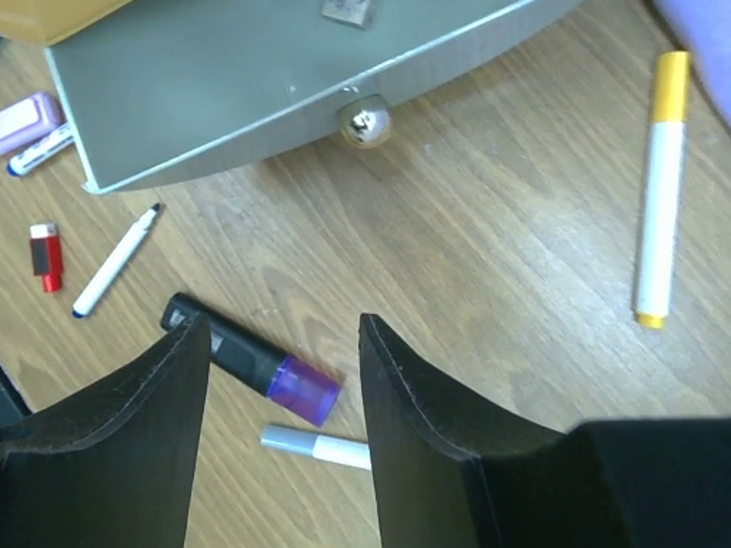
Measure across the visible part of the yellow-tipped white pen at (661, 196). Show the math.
True size: about 12.2 cm
Edge pixels: (650, 327), (675, 52)
Apparent size = sqrt((675 - 650)^2 + (327 - 52)^2) = 276 px
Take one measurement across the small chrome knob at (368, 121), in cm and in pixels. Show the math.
True size: about 2.0 cm
Edge pixels: (342, 131), (389, 115)
Apparent size = sqrt((389 - 342)^2 + (131 - 115)^2) = 50 px
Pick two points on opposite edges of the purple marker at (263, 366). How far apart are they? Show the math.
True size: about 10.5 cm
Edge pixels: (166, 310), (331, 406)
Apparent size = sqrt((331 - 166)^2 + (406 - 310)^2) = 191 px
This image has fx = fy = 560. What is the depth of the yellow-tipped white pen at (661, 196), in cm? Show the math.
Depth = focal length * true size / apparent size = 560 * 12.2 / 276 = 24.8 cm
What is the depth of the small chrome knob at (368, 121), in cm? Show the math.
Depth = focal length * true size / apparent size = 560 * 2.0 / 50 = 22.4 cm
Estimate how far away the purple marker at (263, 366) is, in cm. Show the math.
Depth = focal length * true size / apparent size = 560 * 10.5 / 191 = 30.8 cm
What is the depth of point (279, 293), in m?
0.307
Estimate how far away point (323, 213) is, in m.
0.297
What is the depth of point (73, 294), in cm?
34.2
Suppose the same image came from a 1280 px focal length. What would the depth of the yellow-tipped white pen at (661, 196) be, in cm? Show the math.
Depth = focal length * true size / apparent size = 1280 * 12.2 / 276 = 56.6 cm
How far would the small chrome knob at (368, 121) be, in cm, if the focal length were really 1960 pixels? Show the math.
Depth = focal length * true size / apparent size = 1960 * 2.0 / 50 = 78.4 cm
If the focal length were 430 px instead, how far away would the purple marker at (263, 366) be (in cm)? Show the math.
Depth = focal length * true size / apparent size = 430 * 10.5 / 191 = 23.6 cm
